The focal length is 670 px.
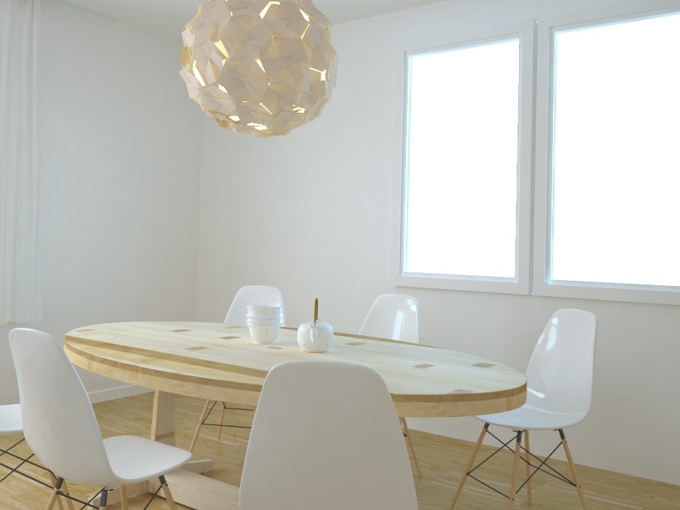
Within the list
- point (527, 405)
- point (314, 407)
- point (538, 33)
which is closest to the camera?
point (314, 407)

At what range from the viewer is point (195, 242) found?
5457 mm

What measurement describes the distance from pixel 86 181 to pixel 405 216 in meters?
2.22

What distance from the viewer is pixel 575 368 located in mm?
2833

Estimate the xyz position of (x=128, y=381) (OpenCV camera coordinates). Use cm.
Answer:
(-73, 44, 235)

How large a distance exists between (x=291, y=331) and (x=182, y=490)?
2.78 feet

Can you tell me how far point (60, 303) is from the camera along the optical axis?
14.9 ft

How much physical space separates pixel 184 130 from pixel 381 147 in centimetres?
179

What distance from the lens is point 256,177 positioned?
201 inches

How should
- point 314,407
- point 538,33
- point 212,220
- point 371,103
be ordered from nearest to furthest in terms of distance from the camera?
point 314,407, point 538,33, point 371,103, point 212,220

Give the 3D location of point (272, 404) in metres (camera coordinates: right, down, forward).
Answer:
(-0.15, 0.34, 1.54)

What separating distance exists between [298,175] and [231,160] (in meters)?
0.71

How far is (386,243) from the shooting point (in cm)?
440

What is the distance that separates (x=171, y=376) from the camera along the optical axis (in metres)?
2.22

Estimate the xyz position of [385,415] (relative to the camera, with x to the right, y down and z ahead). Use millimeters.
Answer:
(102, 357, 1514)

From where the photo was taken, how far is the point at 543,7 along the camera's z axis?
3.76 m

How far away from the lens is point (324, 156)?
15.4ft

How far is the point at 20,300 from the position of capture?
4226 millimetres

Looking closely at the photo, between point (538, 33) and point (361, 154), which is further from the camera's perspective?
point (361, 154)

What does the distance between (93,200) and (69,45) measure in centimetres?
106

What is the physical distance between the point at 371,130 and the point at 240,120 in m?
1.99

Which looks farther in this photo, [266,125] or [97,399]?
[97,399]
